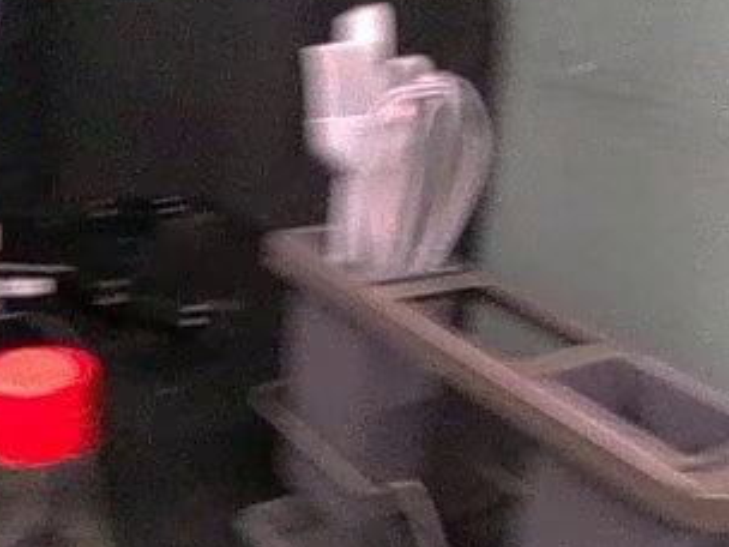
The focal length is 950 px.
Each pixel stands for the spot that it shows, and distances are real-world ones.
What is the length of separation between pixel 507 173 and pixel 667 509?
32.32 inches

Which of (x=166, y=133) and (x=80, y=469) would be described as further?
(x=166, y=133)

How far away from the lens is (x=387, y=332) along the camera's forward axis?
360 mm

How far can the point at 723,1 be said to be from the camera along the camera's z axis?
2.728 feet

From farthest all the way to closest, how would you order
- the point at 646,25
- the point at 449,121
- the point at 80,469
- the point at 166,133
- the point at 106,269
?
the point at 166,133, the point at 646,25, the point at 106,269, the point at 449,121, the point at 80,469

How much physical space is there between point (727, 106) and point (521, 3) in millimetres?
269

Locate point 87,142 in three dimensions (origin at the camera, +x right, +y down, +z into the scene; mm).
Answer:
(-273, -129, 937)

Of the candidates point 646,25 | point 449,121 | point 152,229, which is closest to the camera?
point 449,121

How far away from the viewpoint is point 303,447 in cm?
42.8

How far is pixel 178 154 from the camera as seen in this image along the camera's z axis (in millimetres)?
990

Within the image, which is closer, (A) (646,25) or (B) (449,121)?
(B) (449,121)

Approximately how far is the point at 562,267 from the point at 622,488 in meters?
0.75

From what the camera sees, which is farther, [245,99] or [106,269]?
[245,99]

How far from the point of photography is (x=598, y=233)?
978 mm

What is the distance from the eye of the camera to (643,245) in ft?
3.07

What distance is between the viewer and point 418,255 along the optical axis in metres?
0.40

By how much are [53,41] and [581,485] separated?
0.73 meters

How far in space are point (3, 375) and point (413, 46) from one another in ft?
2.73

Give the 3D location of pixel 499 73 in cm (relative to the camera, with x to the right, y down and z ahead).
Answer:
(15.0, -22.1, 104.1)

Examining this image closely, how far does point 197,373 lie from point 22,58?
0.40 m

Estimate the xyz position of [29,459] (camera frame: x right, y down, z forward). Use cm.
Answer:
(-8.8, 4.9, 25.0)

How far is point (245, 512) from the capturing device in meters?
0.47

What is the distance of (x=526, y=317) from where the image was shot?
0.37m
